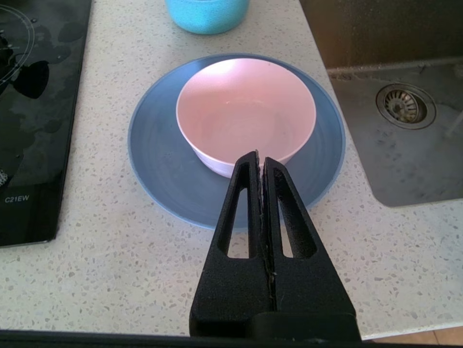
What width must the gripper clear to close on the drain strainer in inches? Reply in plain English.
Best guess: 4.4 inches.
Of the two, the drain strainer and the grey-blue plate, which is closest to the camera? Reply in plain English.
The closer one is the grey-blue plate.
